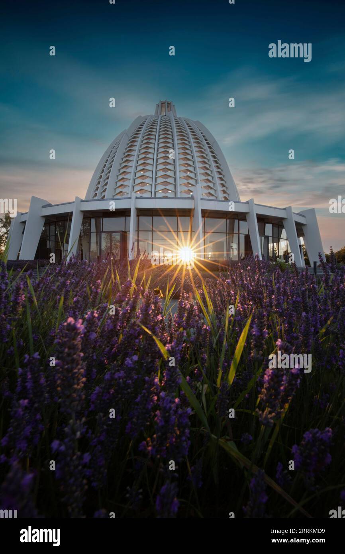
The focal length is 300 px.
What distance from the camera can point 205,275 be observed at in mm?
8852

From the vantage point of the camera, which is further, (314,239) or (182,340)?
(314,239)

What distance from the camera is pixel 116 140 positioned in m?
51.2

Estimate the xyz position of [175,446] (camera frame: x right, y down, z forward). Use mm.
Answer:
(8, 522, 914)

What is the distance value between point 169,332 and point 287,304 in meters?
1.09

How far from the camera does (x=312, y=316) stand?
189 centimetres

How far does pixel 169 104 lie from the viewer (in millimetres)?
59062

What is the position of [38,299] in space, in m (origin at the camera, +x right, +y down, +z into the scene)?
(-1.22, 0.21, 2.71)

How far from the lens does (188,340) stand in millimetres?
2242

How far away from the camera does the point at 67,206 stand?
95.7 feet

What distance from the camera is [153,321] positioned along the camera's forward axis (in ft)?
4.57

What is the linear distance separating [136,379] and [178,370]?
1.07 ft

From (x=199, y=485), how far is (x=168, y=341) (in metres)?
0.79

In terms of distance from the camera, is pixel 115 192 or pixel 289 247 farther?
pixel 115 192

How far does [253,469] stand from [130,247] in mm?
26094

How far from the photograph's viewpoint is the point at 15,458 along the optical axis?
725mm

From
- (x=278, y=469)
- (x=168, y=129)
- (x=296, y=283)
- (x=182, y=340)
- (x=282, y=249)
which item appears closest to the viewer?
(x=278, y=469)

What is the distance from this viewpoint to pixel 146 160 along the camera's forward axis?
4069cm

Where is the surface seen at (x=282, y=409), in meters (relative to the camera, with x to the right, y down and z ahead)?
(0.38, 0.46, 1.02)

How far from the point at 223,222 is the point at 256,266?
28127 mm

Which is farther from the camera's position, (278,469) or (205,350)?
(205,350)

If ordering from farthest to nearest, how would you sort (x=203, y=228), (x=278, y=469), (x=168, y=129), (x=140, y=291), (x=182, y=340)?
(x=168, y=129) > (x=203, y=228) > (x=140, y=291) > (x=182, y=340) > (x=278, y=469)

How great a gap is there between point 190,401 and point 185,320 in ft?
2.66
